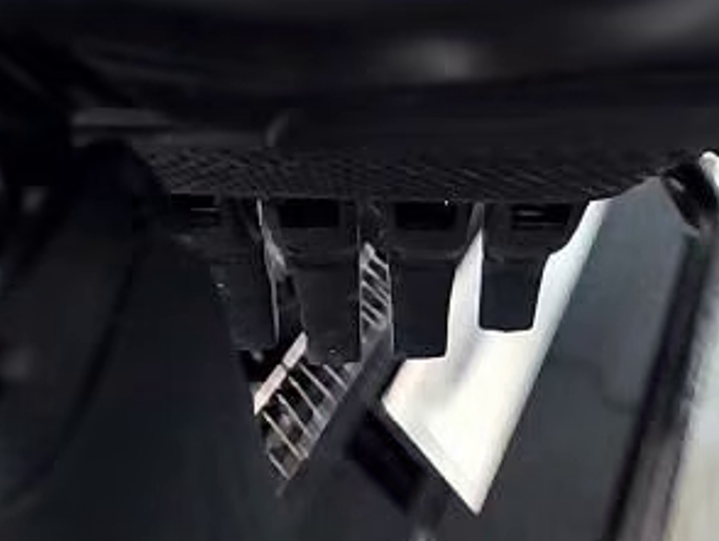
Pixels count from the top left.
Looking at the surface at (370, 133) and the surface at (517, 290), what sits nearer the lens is the surface at (370, 133).
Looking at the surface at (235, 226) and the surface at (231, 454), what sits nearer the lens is the surface at (231, 454).
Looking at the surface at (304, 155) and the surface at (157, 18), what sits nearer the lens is the surface at (157, 18).
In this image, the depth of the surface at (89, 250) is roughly 5.6 centimeters.
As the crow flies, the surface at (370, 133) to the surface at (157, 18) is 2.2 centimeters.
